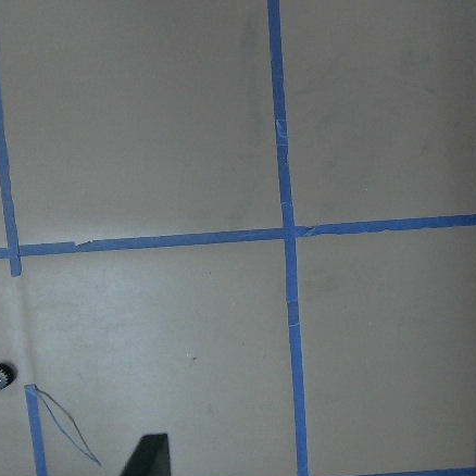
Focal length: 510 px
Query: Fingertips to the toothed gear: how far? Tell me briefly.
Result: The straight-line distance between the gripper tips and the toothed gear is 40.0 cm.
